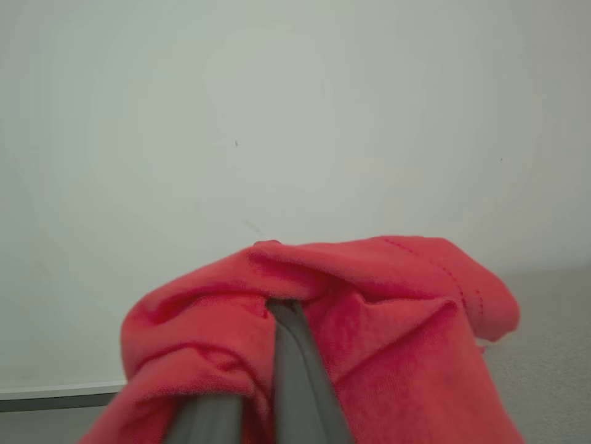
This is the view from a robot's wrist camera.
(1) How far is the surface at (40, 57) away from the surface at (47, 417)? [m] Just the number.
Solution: 0.765
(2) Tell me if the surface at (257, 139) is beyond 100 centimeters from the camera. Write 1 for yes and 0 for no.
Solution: 0
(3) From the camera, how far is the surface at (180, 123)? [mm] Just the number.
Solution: 530
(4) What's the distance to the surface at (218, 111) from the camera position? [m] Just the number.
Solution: 0.538
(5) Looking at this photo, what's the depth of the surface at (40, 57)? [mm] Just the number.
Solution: 460
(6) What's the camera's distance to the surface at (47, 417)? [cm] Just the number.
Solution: 60.5
